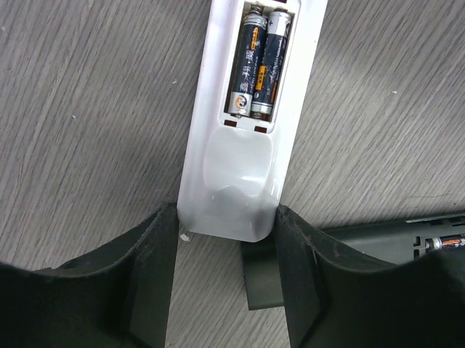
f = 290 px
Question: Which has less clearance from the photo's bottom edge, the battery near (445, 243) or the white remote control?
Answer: the battery

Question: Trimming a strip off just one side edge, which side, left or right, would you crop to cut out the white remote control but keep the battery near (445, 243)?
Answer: left

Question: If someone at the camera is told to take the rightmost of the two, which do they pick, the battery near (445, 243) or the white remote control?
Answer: the battery

